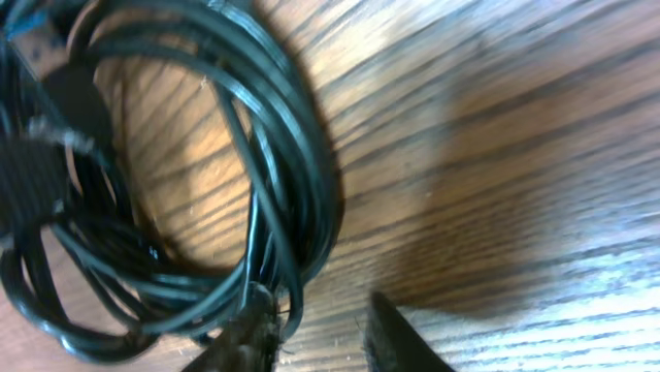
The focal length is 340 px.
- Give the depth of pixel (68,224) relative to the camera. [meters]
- 0.122 meters.
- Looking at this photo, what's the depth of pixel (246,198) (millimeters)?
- 113 millimeters.
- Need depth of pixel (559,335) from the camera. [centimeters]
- 8.4 centimeters.
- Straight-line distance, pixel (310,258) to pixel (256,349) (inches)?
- 1.4 inches.
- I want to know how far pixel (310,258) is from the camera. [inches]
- 4.1 inches.
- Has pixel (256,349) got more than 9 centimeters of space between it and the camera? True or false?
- False.
